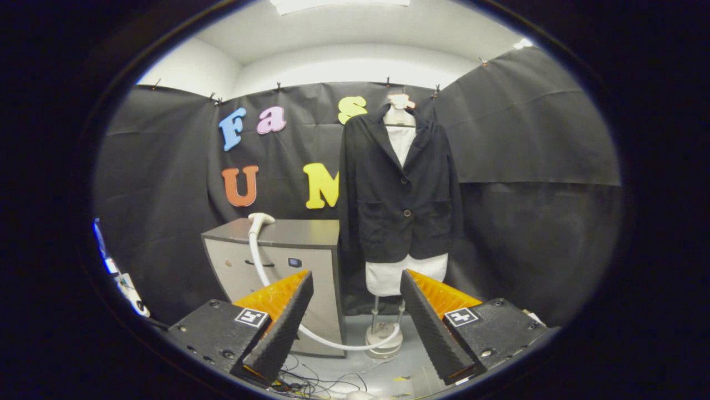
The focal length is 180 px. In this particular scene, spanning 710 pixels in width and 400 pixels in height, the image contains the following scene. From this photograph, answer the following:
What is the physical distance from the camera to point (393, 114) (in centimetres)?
61.2

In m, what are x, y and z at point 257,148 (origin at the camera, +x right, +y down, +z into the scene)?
(-0.681, -0.421, 0.993)

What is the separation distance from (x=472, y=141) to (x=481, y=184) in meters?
0.261

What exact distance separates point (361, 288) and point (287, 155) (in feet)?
3.889

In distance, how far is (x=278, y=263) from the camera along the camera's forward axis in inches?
19.47

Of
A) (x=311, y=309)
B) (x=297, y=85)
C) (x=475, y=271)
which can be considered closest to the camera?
(x=311, y=309)

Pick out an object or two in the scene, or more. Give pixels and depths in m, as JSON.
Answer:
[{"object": "grey cabinet", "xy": [288, 244], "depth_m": 0.487}, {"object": "black jacket", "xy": [400, 189], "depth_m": 0.583}, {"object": "white mannequin torso", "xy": [395, 273], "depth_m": 0.598}]

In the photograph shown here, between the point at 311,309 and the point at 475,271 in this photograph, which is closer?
the point at 311,309

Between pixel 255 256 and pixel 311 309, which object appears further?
pixel 311 309

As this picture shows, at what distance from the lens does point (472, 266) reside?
0.796 metres

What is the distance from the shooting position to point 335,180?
3.438 ft

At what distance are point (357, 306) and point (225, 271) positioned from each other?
1.127 meters

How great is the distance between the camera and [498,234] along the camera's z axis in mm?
623

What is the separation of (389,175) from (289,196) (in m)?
0.717

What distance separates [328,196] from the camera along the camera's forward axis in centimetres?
105.6

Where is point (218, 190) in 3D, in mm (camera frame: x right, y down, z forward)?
(-1032, -104, 995)

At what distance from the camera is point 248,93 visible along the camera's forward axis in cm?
89.9

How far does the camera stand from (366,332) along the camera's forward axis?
924mm
